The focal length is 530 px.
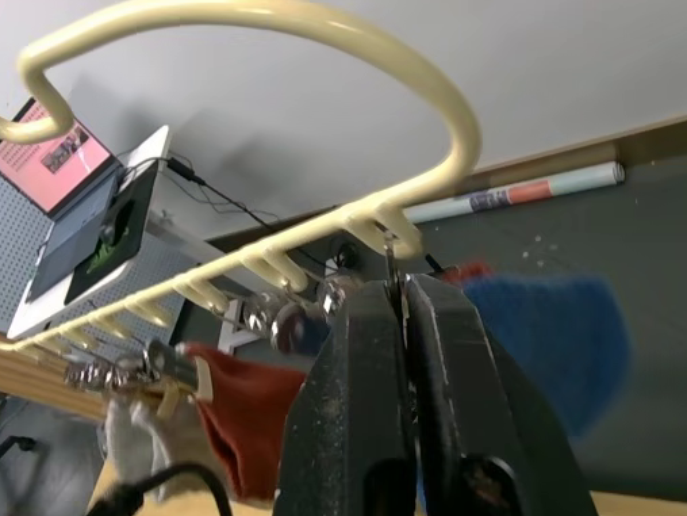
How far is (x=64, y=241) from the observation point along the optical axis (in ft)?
3.863

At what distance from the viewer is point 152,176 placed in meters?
1.034

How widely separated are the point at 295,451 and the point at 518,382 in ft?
0.098

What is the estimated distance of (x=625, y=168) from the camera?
3.605ft

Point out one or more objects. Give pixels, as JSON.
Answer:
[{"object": "end metal clip", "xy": [387, 256]}]

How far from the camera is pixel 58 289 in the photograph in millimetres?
1108

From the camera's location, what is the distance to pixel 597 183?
3.639 feet

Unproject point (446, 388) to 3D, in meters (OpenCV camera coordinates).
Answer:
(0.013, 0.016, 0.066)

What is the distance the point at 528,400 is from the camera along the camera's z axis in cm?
6.7

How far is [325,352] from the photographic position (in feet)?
0.253

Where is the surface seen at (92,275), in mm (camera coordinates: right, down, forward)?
(-484, 34, 1026)

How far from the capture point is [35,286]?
1192mm

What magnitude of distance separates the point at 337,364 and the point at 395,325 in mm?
11

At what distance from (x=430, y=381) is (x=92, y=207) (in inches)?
47.91

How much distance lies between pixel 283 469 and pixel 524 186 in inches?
48.52
